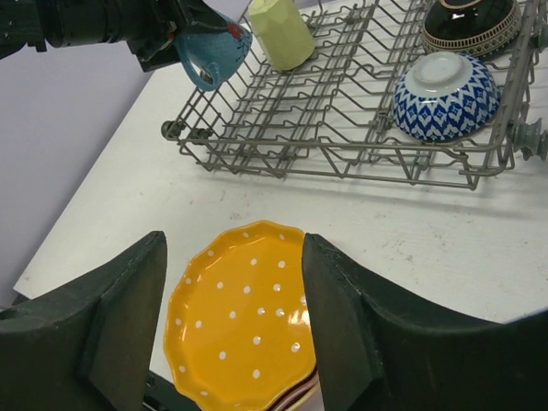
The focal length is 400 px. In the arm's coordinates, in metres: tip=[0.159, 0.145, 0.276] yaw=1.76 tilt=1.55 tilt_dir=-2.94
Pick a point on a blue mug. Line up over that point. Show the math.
Blue mug: pixel (215, 51)
Where the gripper would land: (407, 388)
Error right in the picture ≈ -0.107 m
Error up in the picture ≈ 0.380 m
Picture right, in the arm's axes = (cos(yaw), sin(yaw)) = (cos(1.76), sin(1.76)) = (-0.188, 0.982)
Picture up, in the arm's axes = (-sin(yaw), cos(yaw)) = (-0.982, -0.188)
Move = error right × picture right + error up × picture up = -0.107 × (-0.188, 0.982) + 0.380 × (-0.982, -0.188) = (-0.353, -0.177) m
Goal = tip + move = (0.159, 0.145) + (-0.353, -0.177) = (-0.194, -0.032) m
Distance to move = √((-0.353)² + (-0.177)²) = 0.395 m
Lined up before the move (within 0.02 m)? 0.395 ≥ 0.02, so no
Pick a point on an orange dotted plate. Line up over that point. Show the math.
Orange dotted plate: pixel (239, 347)
Where the gripper would land: (407, 388)
Error right in the picture ≈ -0.139 m
Error up in the picture ≈ 0.046 m
Picture right, in the arm's axes = (cos(yaw), sin(yaw)) = (cos(1.76), sin(1.76)) = (-0.188, 0.982)
Picture up, in the arm's axes = (-sin(yaw), cos(yaw)) = (-0.982, -0.188)
Move = error right × picture right + error up × picture up = -0.139 × (-0.188, 0.982) + 0.046 × (-0.982, -0.188) = (-0.019, -0.145) m
Goal = tip + move = (0.159, 0.145) + (-0.019, -0.145) = (0.140, 0.000) m
Distance to move = √((-0.019)² + (-0.145)²) = 0.146 m
Lined up before the move (within 0.02 m)? 0.146 ≥ 0.02, so no
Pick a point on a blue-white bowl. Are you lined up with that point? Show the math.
Blue-white bowl: pixel (448, 94)
Where the gripper would land: (407, 388)
Error right in the picture ≈ 0.122 m
Error up in the picture ≈ 0.265 m
Picture right, in the arm's axes = (cos(yaw), sin(yaw)) = (cos(1.76), sin(1.76)) = (-0.188, 0.982)
Picture up, in the arm's axes = (-sin(yaw), cos(yaw)) = (-0.982, -0.188)
Move = error right × picture right + error up × picture up = 0.122 × (-0.188, 0.982) + 0.265 × (-0.982, -0.188) = (-0.283, 0.070) m
Goal = tip + move = (0.159, 0.145) + (-0.283, 0.070) = (-0.124, 0.215) m
Distance to move = √((-0.283)² + 0.070²) = 0.292 m
Lined up (within 0.02 m)? 0.292 ≥ 0.02, so no
